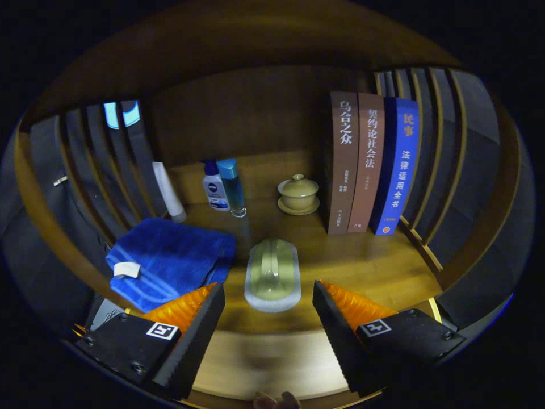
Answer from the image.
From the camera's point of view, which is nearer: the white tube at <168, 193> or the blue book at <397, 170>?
The blue book is in front.

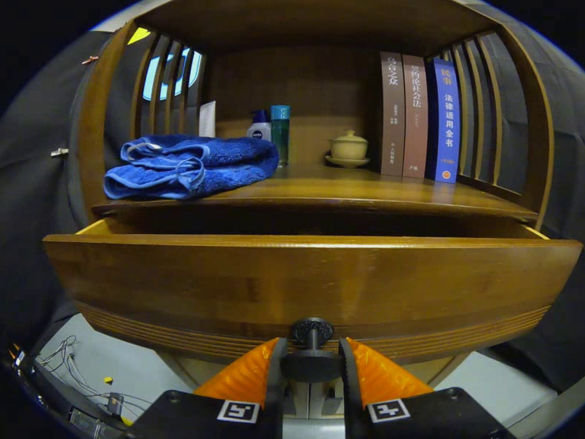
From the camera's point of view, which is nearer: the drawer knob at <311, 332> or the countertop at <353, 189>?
The drawer knob is in front.

